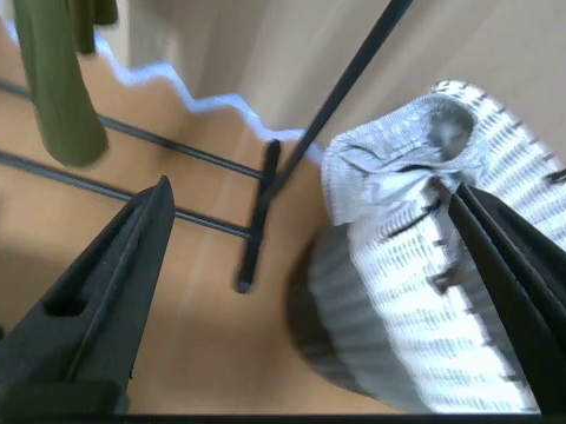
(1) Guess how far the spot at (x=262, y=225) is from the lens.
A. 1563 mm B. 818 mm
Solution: B
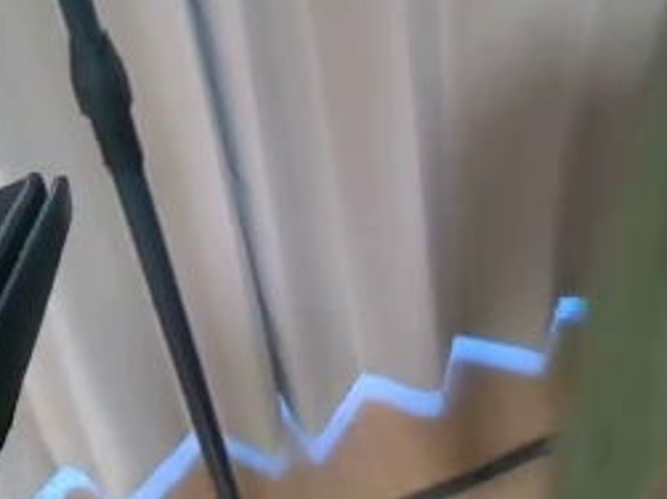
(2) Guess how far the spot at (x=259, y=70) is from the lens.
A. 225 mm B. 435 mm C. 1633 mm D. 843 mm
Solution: D
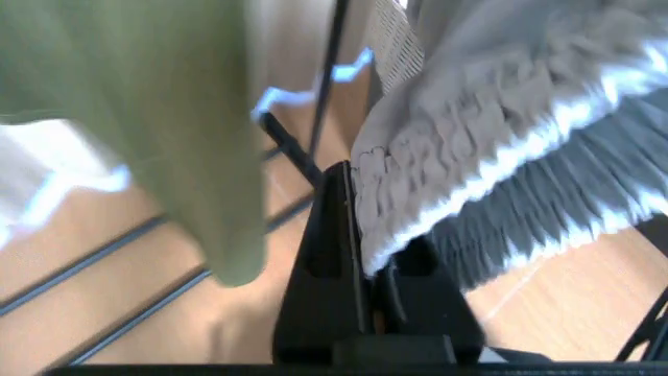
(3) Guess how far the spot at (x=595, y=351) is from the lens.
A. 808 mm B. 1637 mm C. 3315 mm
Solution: A
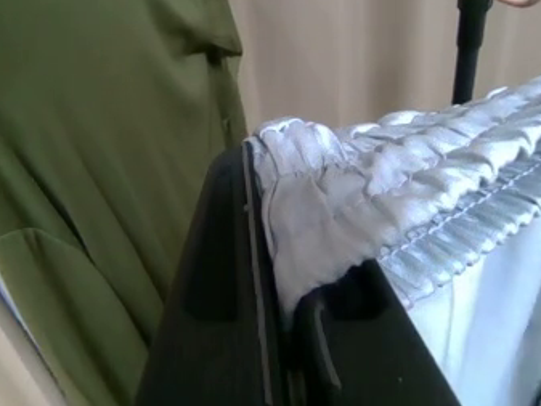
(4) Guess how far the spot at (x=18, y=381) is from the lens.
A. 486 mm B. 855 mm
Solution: B
